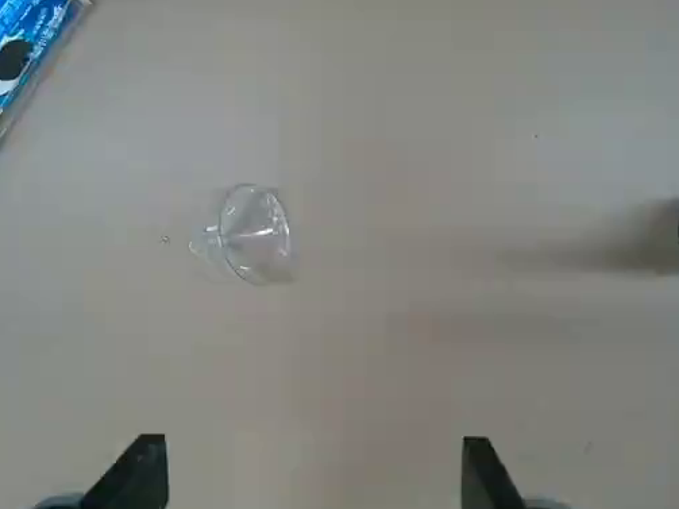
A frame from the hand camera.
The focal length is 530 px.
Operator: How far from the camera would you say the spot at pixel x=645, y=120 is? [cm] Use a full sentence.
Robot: The estimated depth of the spot at pixel x=645, y=120 from the camera is 61.2 centimeters.
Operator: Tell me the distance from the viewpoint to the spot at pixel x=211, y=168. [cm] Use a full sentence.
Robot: The spot at pixel x=211, y=168 is at a depth of 61.8 centimeters.
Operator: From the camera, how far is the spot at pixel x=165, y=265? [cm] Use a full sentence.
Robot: The distance between the camera and the spot at pixel x=165, y=265 comes out to 63.1 centimeters.
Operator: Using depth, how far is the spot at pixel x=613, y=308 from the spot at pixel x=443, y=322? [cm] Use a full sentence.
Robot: distance from the spot at pixel x=613, y=308 to the spot at pixel x=443, y=322 is roughly 21.1 centimeters
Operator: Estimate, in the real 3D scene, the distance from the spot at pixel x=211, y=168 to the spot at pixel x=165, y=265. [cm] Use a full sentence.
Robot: From the spot at pixel x=211, y=168 to the spot at pixel x=165, y=265 it is 12.9 centimeters.
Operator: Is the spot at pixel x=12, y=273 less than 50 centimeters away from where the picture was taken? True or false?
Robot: false
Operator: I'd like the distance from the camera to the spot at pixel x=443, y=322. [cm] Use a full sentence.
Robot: The distance between the lens and the spot at pixel x=443, y=322 is 63.9 centimeters.
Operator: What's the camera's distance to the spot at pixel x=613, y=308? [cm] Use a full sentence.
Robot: From the look of it, the spot at pixel x=613, y=308 is 63.8 centimeters from the camera.
